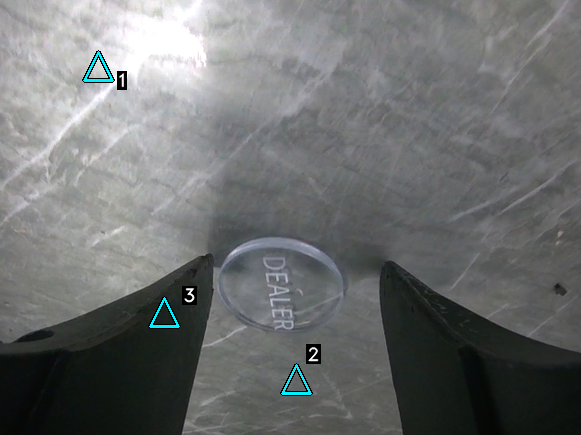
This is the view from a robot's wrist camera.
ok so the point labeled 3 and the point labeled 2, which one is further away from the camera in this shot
The point labeled 2
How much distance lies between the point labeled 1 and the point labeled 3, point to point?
73 millimetres
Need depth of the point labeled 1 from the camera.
116 millimetres
